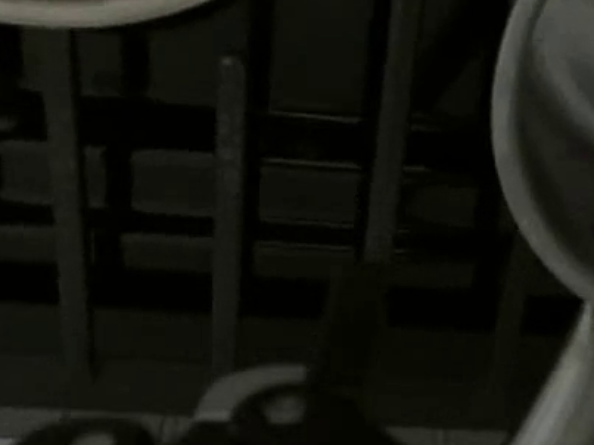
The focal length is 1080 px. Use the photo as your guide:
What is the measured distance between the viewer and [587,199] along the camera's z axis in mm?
307

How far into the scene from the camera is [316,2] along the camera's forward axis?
330 mm

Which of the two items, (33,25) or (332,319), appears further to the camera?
(33,25)

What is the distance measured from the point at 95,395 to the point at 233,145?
0.12 meters

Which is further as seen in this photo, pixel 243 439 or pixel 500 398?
pixel 500 398

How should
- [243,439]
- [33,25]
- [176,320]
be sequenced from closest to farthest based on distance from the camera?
[243,439] → [33,25] → [176,320]

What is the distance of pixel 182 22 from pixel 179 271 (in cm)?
9.9

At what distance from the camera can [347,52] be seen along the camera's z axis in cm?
34.1

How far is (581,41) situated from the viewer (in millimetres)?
318

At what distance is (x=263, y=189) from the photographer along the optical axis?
37.5 cm

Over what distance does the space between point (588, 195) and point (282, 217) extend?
0.12 m

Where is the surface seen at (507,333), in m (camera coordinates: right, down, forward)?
(0.078, 0.042, 0.398)

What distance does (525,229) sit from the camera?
268 mm

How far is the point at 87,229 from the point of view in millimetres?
383

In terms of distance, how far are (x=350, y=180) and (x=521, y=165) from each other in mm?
114

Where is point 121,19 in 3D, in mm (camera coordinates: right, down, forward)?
(-48, -57, 313)

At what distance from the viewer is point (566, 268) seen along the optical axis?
274mm

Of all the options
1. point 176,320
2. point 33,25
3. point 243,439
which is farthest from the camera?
point 176,320

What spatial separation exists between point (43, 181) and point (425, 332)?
144 mm

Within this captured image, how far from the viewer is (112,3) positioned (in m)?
0.31

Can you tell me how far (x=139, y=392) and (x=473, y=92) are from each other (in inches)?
6.69

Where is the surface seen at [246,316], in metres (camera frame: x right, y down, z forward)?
(-0.017, 0.034, 0.404)
